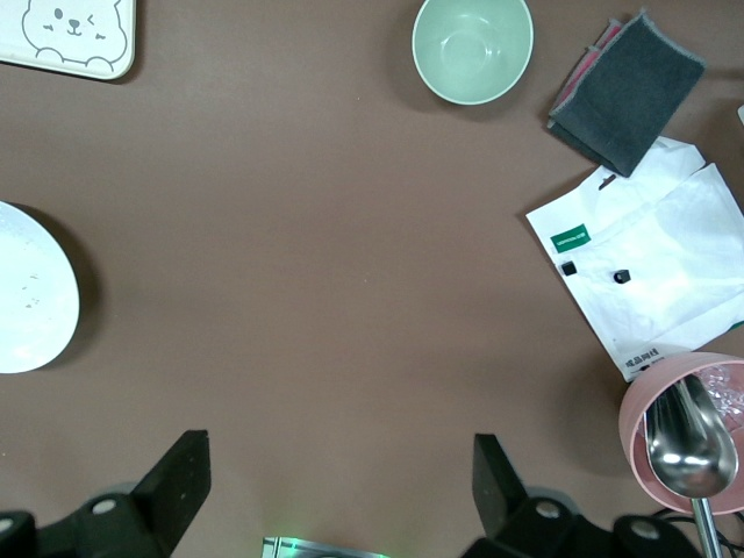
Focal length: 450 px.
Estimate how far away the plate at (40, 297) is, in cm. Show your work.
Physical size ≈ 18.1 cm
Opposite edges: (39, 224), (39, 366)
Size in the image = 366 - 224 = 142 px
Distance from the camera = focal length · physical size / size in the image = 450 · 18.1 / 142 = 57.4 cm
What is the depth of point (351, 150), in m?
0.527
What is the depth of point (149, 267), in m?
0.568
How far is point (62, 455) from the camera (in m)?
0.638
